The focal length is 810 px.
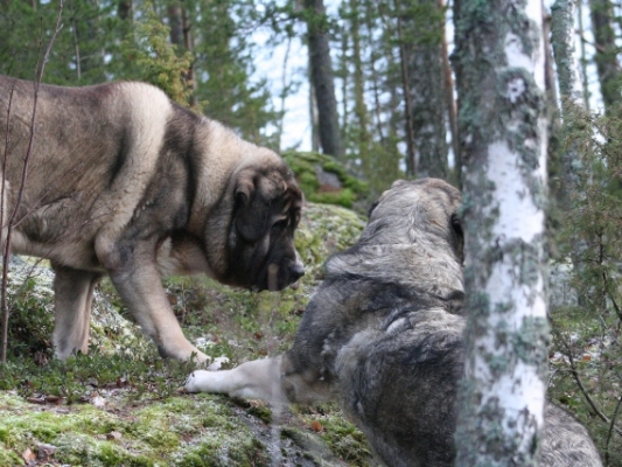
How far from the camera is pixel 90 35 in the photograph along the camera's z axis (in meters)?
14.1

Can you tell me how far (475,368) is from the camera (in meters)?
2.82

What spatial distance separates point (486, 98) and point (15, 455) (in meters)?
2.63

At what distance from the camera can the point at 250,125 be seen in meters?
17.6

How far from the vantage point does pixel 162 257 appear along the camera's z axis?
20.9 feet

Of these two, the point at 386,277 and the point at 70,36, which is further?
the point at 70,36

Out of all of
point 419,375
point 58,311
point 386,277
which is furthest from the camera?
point 58,311

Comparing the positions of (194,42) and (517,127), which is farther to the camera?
(194,42)

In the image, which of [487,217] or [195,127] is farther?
[195,127]

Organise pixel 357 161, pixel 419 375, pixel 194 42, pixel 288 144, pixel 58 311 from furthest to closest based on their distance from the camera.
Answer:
pixel 288 144 → pixel 357 161 → pixel 194 42 → pixel 58 311 → pixel 419 375

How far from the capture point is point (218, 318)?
7.96m

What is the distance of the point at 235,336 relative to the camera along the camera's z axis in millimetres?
7215

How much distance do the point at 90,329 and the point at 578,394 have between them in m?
4.01

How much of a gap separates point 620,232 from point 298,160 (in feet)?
30.5

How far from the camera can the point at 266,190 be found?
259 inches

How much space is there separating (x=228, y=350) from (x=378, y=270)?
199cm

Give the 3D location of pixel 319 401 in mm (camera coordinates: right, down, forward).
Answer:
(53, 1096, 5321)

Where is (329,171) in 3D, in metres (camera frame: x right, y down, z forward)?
(0.33, -1.11, 14.48)

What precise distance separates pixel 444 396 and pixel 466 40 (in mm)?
1854

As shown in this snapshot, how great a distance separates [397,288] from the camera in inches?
196

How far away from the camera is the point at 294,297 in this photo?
9.50 metres

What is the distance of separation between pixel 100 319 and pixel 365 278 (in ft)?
10.4

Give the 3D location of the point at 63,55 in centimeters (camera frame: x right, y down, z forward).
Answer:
(-398, -286, 1306)
